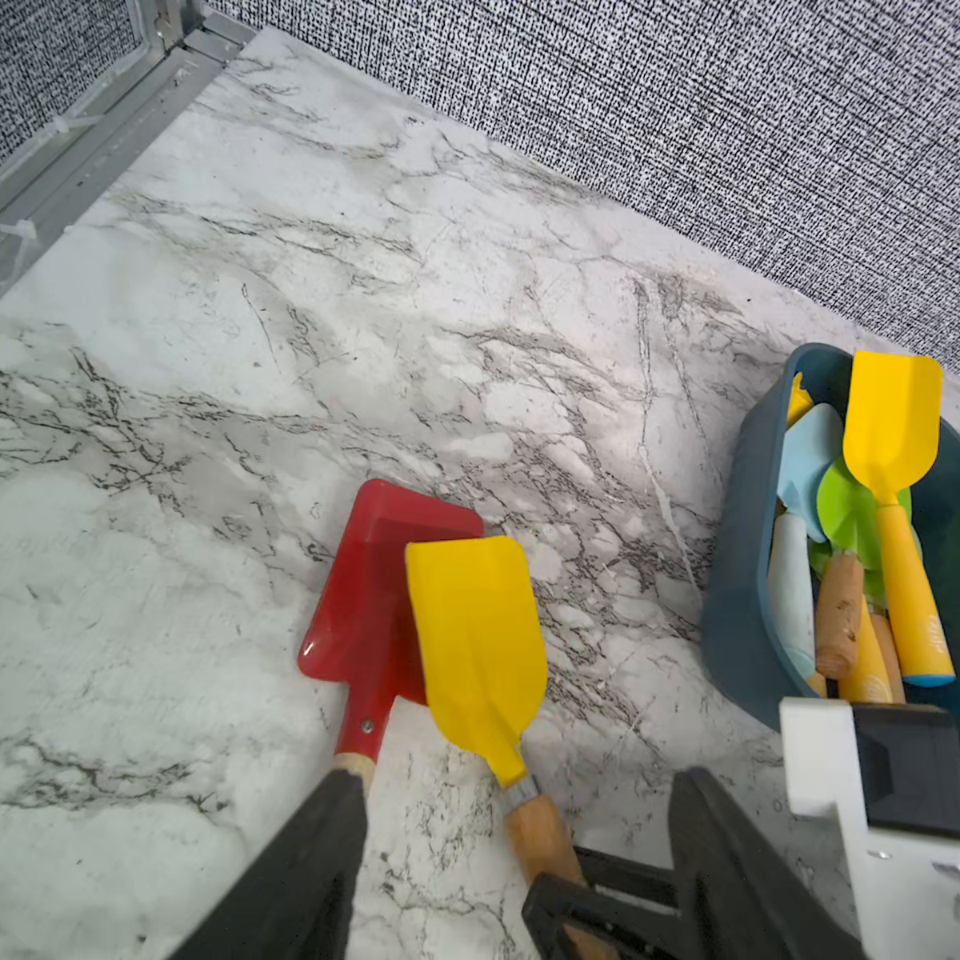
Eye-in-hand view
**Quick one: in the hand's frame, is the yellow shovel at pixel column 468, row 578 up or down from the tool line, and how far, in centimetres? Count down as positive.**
4.5

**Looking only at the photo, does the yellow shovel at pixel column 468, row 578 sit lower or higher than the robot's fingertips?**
Higher.

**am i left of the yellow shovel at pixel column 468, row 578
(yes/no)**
No.

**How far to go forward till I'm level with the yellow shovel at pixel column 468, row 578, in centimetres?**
12.3

